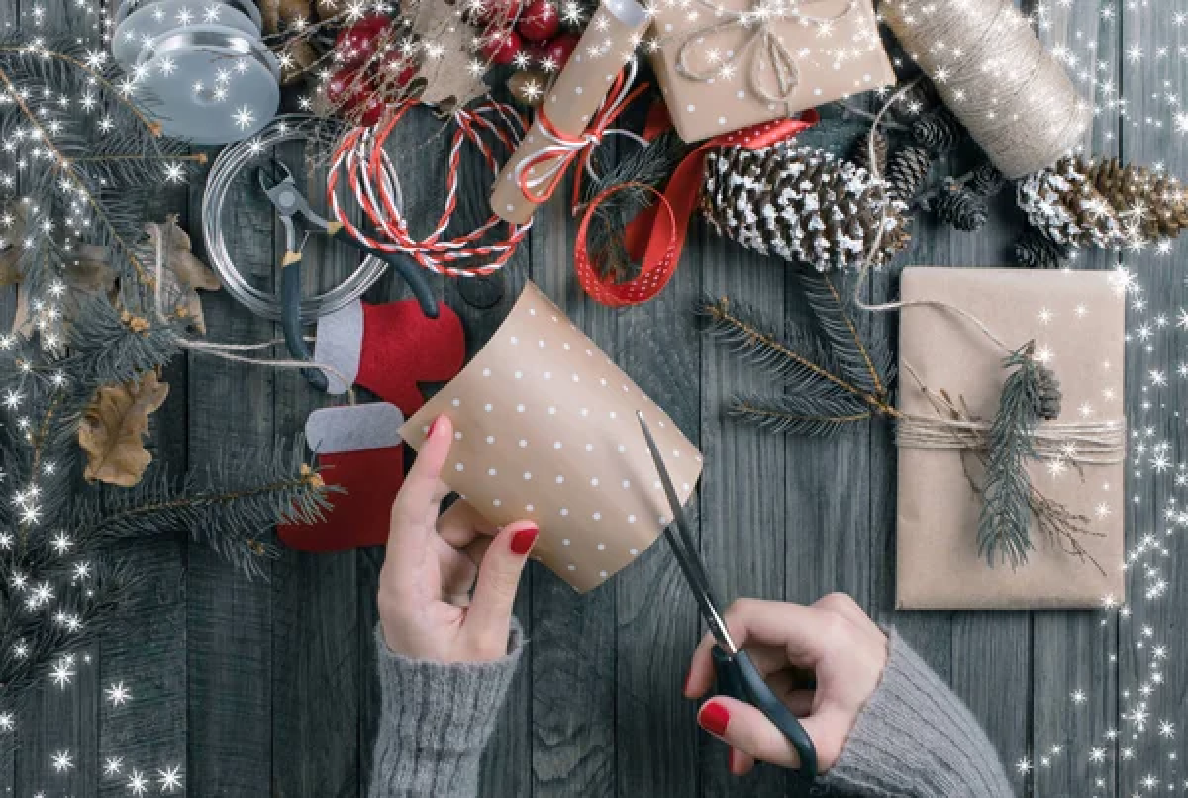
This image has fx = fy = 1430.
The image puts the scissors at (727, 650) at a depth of 75 cm.
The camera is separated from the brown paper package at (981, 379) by 83 cm.
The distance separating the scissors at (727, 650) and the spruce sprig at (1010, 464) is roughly 20 cm.
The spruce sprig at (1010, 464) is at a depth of 82 cm.
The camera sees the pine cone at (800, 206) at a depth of 79 cm.
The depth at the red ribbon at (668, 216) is 81 cm.
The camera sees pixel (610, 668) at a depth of 84 cm.
